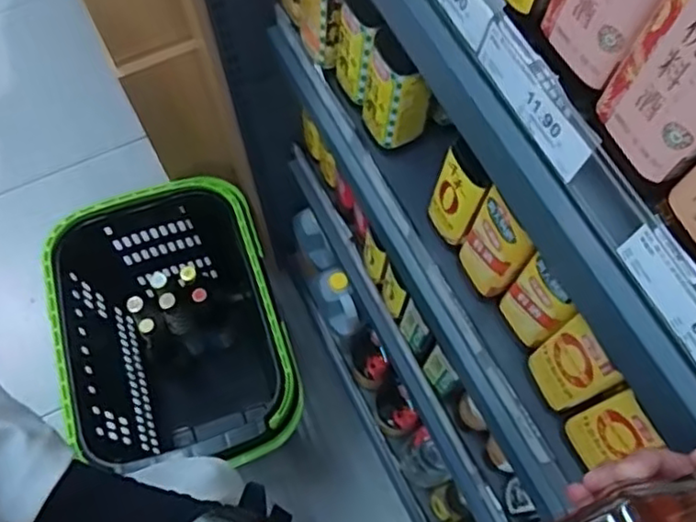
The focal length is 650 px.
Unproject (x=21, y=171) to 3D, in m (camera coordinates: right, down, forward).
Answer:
(-0.875, -0.240, 1.731)

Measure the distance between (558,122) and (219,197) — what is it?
0.922 metres

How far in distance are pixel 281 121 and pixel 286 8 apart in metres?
0.325

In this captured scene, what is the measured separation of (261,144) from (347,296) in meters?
0.323

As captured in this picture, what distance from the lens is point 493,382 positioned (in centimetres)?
63.5

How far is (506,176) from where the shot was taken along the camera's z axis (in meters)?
0.539

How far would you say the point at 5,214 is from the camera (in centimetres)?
172.5

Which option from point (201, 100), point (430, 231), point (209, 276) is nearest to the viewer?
point (430, 231)

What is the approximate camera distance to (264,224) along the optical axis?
1.413m

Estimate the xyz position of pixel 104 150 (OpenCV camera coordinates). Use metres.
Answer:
(-0.662, -0.301, 1.754)

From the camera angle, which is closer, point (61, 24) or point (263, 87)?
point (263, 87)

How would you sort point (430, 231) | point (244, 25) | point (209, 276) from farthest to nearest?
point (209, 276) → point (244, 25) → point (430, 231)

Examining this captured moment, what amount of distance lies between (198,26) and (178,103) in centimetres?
17.9

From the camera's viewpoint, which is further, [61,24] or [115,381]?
[61,24]

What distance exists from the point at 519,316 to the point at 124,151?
1.405 metres

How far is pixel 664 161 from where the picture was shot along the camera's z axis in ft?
1.100

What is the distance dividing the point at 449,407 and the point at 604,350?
1.545ft

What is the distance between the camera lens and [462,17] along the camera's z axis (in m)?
0.403

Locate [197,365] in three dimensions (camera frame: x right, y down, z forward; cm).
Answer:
(-32.5, 22.6, 139.8)

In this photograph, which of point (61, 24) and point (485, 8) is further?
point (61, 24)

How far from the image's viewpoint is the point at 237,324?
1.406m

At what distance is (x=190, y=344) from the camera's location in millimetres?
1381

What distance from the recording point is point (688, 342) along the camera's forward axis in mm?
330
